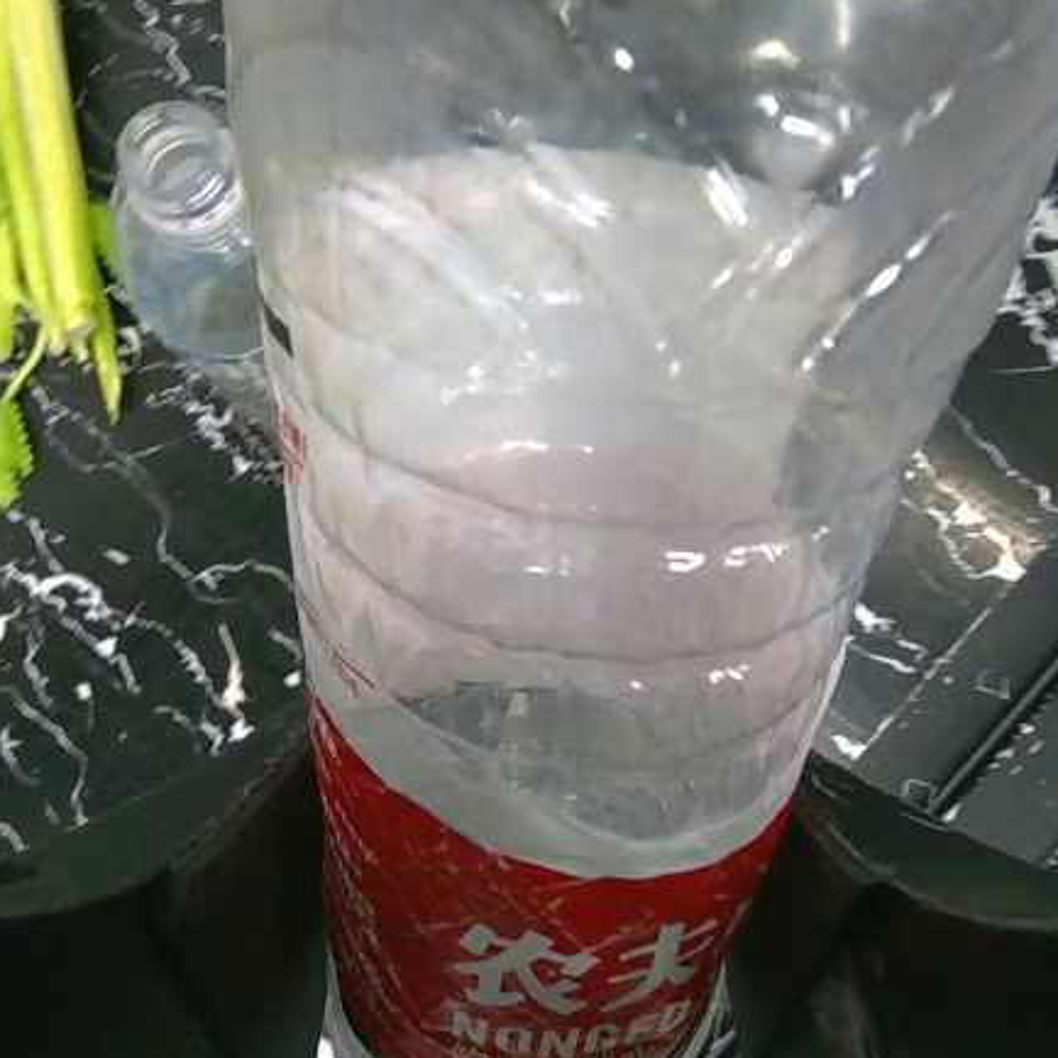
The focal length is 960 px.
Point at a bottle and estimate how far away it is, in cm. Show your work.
Location: (182, 218)
Edge pixels: (166, 102), (200, 369)
Apparent size = sqrt((200 - 166)^2 + (369 - 102)^2) = 269 px
Physical size: about 7.2 cm
Distance from the camera = focal length * physical size / apparent size = 960 * 7.2 / 269 = 25.7 cm
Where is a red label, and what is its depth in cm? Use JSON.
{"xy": [524, 990], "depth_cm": 8.8}
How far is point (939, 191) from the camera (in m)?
0.065
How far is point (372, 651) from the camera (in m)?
0.077
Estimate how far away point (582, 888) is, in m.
0.080
